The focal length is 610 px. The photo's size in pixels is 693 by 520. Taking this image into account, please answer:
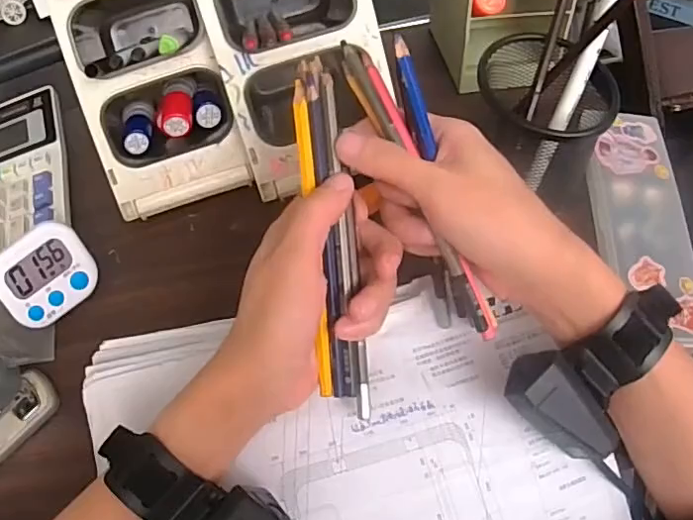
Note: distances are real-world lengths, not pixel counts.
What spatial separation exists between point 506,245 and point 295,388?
4.92 inches

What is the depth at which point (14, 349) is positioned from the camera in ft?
1.19

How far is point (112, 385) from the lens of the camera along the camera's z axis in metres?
0.33

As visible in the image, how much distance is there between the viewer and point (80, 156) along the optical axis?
439 millimetres

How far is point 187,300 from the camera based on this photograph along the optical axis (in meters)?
0.38

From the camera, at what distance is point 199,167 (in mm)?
396

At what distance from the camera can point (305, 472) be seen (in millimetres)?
316

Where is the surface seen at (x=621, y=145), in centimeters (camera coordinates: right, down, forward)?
(19.7, -8.2, 39.7)

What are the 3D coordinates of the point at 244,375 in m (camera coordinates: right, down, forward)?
(-0.048, 0.054, 0.279)

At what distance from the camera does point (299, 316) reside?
0.935ft

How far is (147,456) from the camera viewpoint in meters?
0.27

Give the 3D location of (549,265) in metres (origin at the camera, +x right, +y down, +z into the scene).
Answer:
(0.098, 0.002, 0.284)

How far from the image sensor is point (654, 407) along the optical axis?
280 millimetres

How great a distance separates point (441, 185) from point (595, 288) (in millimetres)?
92
